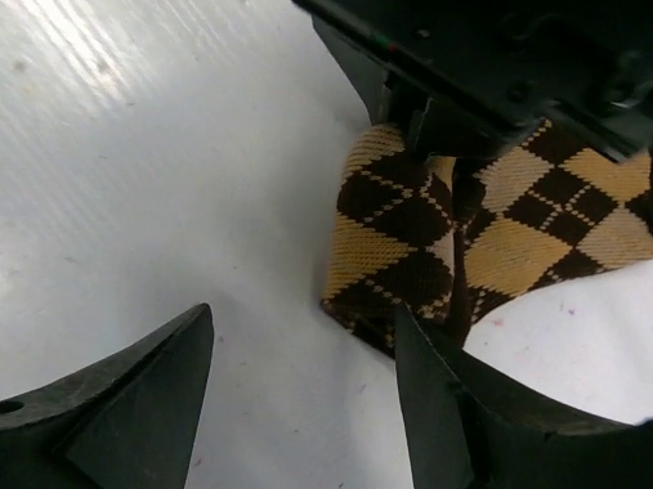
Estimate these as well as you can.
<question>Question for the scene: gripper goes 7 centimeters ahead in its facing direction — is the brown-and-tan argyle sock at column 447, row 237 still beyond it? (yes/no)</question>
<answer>No.</answer>
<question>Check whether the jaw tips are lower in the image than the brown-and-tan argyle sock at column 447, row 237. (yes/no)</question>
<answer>Yes.</answer>
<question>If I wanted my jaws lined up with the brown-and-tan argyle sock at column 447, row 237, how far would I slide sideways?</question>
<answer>0.048 meters right.</answer>
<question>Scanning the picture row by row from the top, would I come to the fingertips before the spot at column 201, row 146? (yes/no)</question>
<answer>No.</answer>
